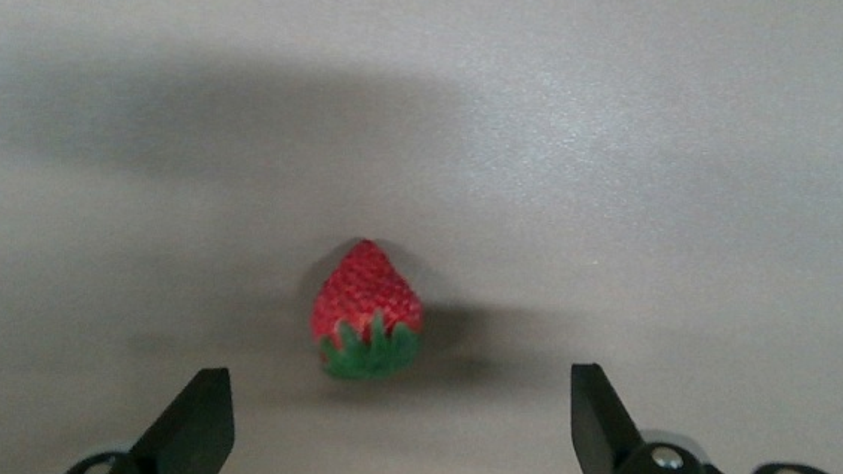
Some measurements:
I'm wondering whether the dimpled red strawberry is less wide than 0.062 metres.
Yes

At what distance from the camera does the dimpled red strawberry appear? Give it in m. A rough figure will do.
Around 0.16 metres.

